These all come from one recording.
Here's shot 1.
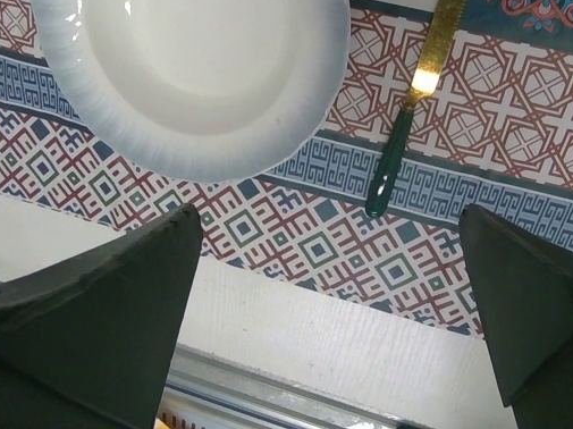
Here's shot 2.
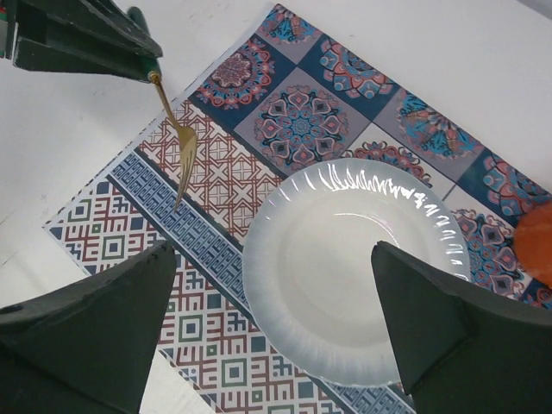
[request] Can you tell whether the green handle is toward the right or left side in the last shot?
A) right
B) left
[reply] B
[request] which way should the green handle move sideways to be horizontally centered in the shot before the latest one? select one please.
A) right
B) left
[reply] B
